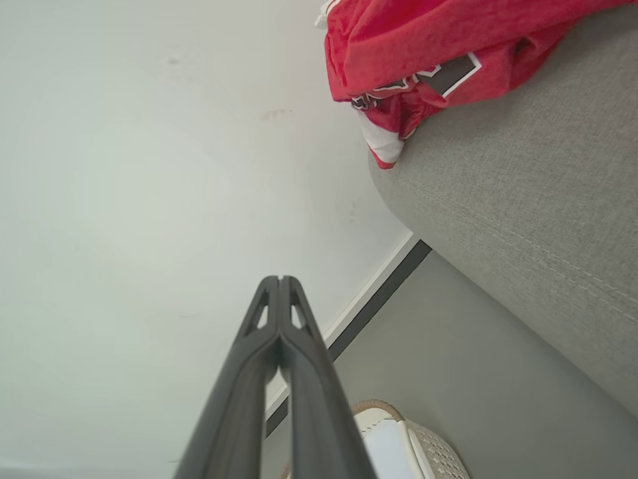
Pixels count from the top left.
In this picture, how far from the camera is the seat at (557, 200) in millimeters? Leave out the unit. 197
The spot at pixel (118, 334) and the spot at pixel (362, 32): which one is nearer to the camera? spot at pixel (362, 32)
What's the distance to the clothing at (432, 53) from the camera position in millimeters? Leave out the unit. 213
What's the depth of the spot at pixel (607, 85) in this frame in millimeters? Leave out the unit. 186
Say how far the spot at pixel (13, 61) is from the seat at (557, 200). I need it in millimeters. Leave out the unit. 643
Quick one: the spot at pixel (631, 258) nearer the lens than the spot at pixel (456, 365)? yep
